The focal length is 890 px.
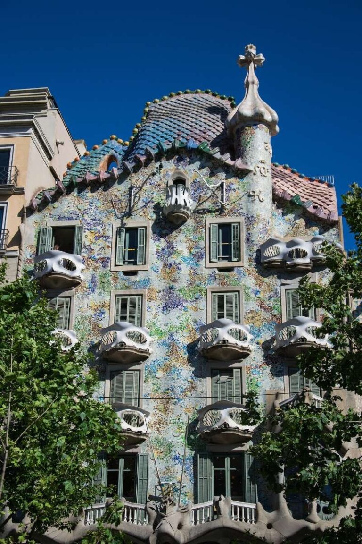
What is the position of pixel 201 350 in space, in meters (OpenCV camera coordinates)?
(0.72, 2.67, 30.56)

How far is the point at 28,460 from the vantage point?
22.2m

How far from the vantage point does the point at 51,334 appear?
91.5 feet

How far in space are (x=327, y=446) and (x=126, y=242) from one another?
13.2 meters

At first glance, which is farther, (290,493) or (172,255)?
(172,255)

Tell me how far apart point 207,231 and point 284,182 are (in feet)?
16.5

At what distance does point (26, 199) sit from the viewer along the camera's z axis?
34.6m

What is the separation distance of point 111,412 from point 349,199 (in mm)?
8916

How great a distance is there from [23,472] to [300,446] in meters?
7.41

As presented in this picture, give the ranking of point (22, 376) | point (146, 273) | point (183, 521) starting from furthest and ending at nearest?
point (146, 273)
point (183, 521)
point (22, 376)

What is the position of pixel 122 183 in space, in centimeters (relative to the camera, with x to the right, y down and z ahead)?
(-226, -341, 3459)

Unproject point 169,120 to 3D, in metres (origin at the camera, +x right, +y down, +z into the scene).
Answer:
(-0.47, -6.36, 37.47)

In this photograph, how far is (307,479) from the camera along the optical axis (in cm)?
2189

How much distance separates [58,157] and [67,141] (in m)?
2.07

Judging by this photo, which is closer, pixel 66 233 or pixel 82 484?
pixel 82 484

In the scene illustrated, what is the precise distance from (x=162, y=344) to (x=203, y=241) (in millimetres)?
4332

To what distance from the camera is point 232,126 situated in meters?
35.3

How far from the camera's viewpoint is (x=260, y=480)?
28.7 m

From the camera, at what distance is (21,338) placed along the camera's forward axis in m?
23.6

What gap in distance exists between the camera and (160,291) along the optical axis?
32.3 m

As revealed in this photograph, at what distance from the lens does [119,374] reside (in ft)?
102

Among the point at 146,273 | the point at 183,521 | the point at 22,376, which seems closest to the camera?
the point at 22,376
